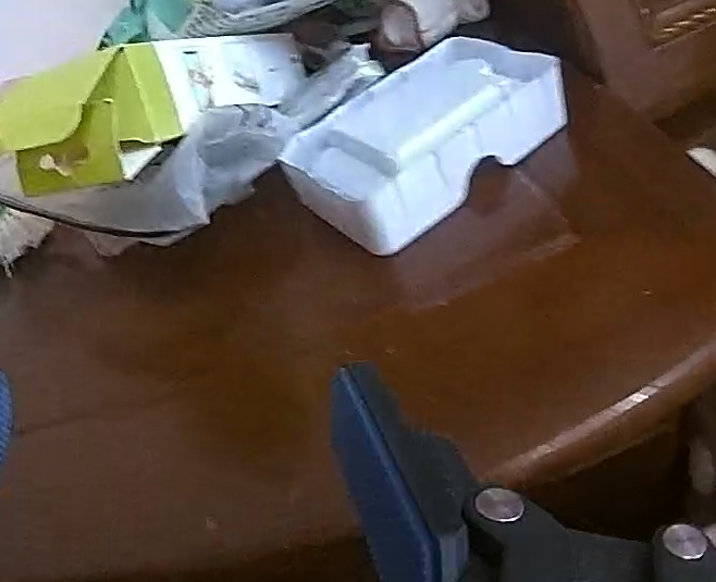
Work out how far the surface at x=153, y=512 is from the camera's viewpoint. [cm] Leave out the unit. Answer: 19.2
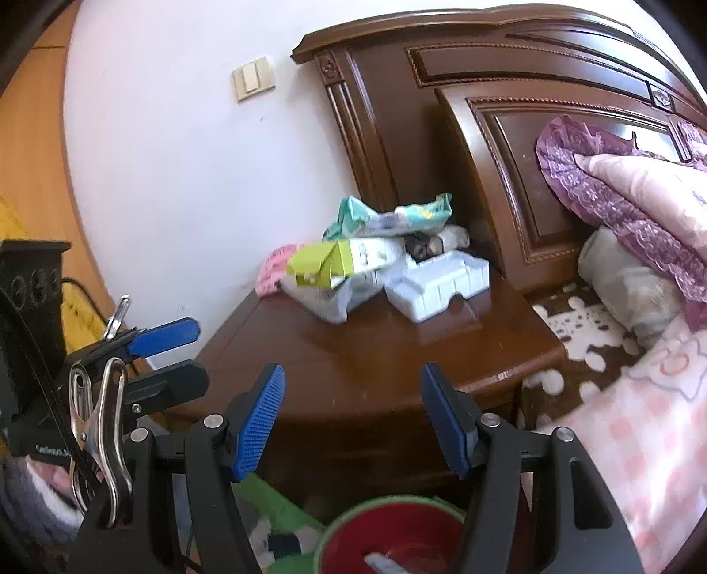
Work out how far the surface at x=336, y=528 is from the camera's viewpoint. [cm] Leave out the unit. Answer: 30.0
